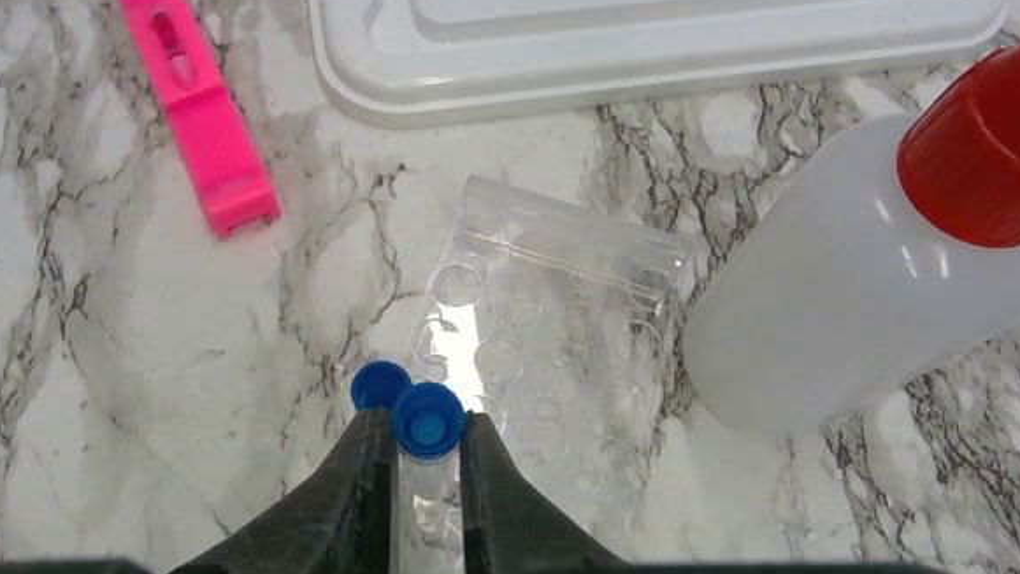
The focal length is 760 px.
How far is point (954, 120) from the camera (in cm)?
14.4
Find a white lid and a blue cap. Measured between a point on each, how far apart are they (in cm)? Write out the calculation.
White lid: at (564, 6), depth ≈ 29.9 cm
Blue cap: at (429, 409), depth ≈ 13.4 cm
Difference across the image ≈ 14.9 cm
Depth difference = 29.9 - 13.4 = 16.5 cm
Straight-line distance = √(difference across the image² + depth difference²) = √(14.9² + 16.5²) = 22.2 cm
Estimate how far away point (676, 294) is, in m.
0.271
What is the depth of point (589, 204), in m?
0.283
